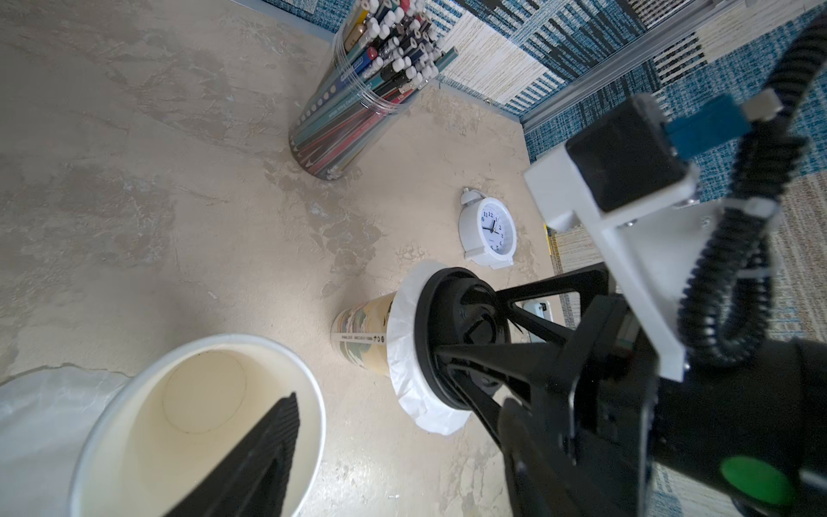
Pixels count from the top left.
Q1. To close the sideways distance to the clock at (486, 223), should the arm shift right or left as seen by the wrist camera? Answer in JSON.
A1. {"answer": "right"}

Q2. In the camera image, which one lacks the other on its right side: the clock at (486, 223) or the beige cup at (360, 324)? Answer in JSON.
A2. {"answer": "the clock"}

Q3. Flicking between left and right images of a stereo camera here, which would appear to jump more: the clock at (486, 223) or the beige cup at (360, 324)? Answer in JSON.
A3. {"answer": "the beige cup"}

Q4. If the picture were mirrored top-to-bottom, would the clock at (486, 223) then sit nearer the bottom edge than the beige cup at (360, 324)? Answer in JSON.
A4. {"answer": "yes"}

